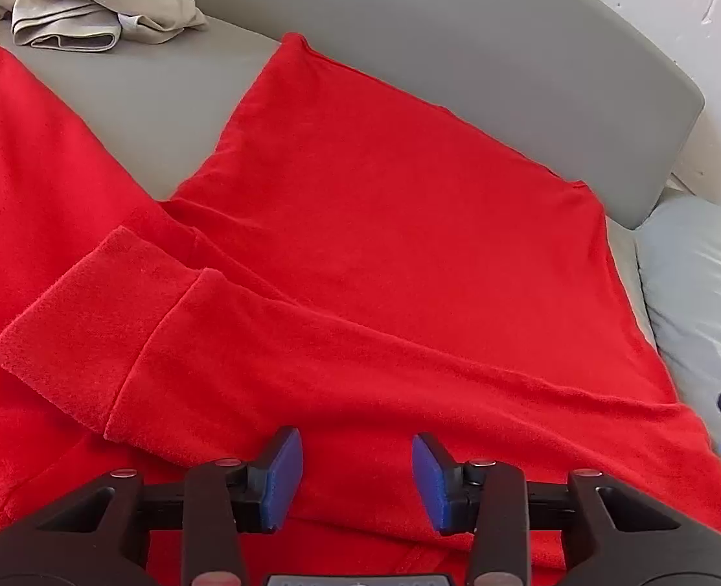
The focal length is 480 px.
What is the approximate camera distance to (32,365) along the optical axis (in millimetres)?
112

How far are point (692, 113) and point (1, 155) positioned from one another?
2.437 feet

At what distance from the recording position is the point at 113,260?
0.145 m

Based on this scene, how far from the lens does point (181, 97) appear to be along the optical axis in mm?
316

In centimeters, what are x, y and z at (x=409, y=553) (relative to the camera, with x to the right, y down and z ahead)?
(1.6, 8.5, 14.2)

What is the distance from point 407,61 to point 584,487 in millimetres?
535

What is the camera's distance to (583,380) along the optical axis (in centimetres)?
27.4

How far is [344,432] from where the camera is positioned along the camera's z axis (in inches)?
6.28

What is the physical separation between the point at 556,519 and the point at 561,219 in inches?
16.01

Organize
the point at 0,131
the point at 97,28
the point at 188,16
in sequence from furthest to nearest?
the point at 188,16 > the point at 97,28 > the point at 0,131

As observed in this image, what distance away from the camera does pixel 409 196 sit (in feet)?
1.131

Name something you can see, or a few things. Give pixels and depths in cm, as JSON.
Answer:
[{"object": "sofa backrest", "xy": [419, 15], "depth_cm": 50.0}, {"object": "red long-sleeved sweater", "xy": [368, 234], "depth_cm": 28.7}]

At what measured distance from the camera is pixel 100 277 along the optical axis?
0.138 m

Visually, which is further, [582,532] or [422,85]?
[422,85]

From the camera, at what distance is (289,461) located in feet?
0.386

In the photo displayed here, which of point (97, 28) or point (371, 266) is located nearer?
point (371, 266)

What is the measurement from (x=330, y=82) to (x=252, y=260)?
28.3 centimetres

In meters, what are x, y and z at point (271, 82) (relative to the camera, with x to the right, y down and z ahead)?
(-0.074, -0.178, 0.372)
